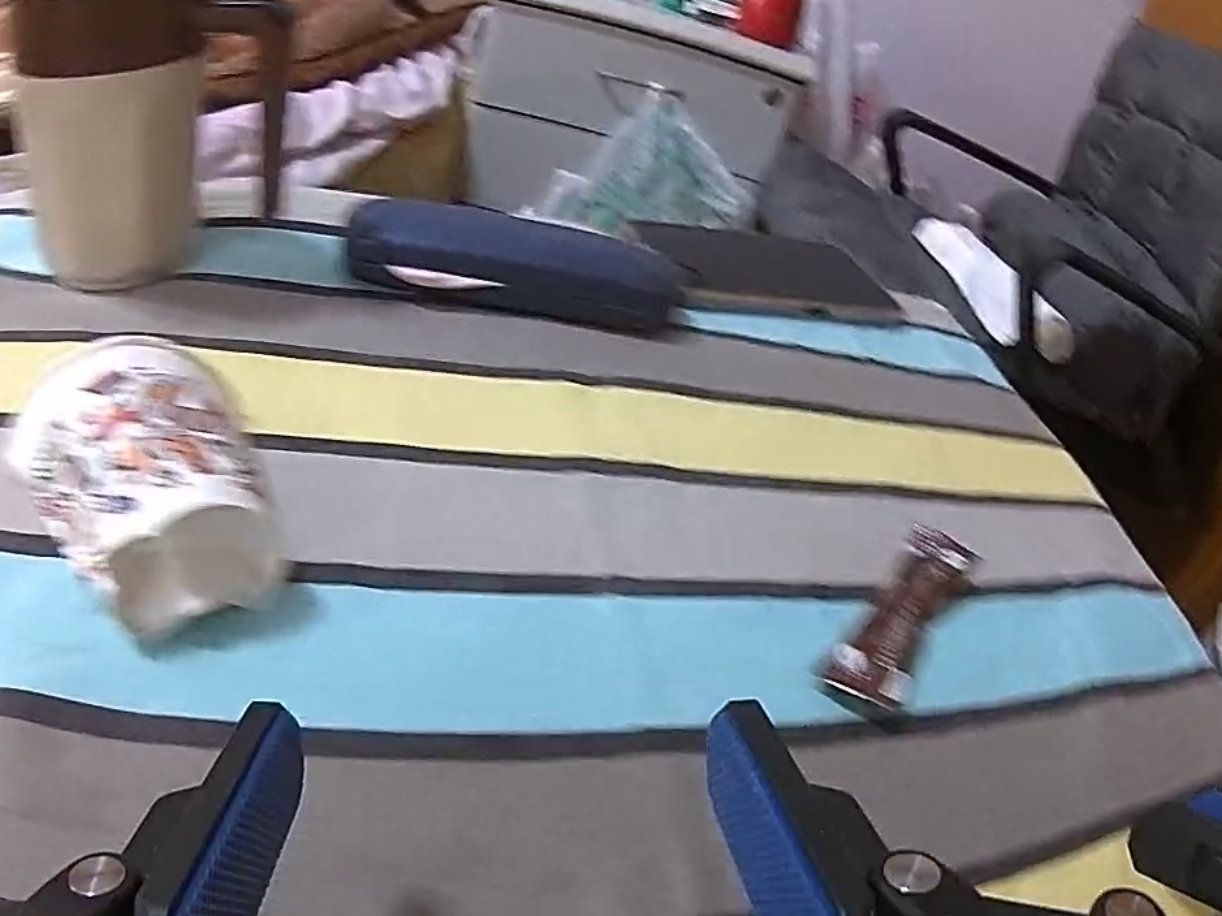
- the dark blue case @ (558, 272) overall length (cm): 14.3
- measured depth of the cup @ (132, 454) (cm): 17.5
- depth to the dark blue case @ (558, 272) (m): 0.320
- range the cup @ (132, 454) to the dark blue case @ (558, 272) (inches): 7.9
